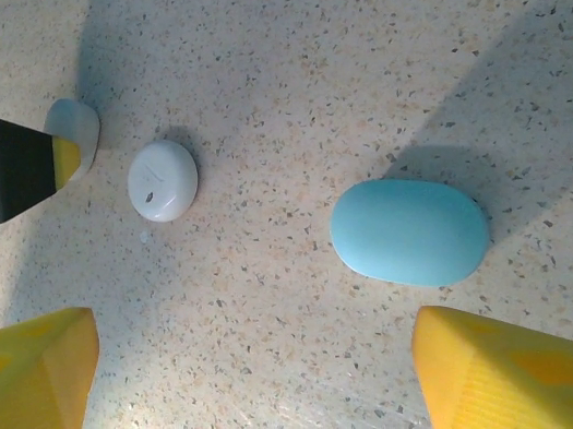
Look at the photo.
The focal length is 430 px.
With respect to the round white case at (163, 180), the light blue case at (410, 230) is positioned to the right in the frame.
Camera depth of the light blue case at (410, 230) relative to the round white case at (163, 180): closer.
